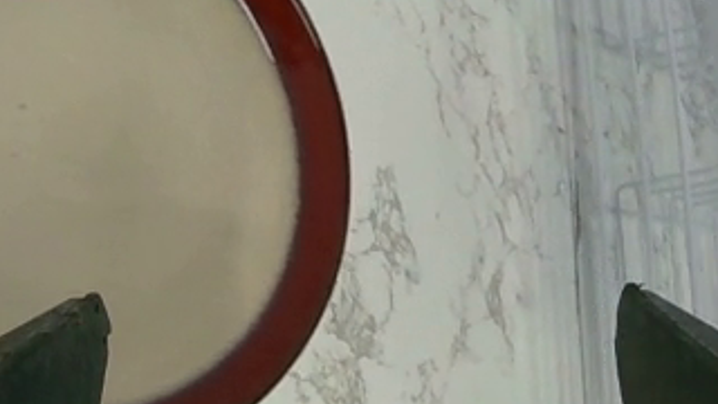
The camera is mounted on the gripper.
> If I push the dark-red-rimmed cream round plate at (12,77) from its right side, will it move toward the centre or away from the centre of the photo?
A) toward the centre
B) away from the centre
B
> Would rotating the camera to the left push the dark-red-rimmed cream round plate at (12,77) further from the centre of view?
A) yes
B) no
B
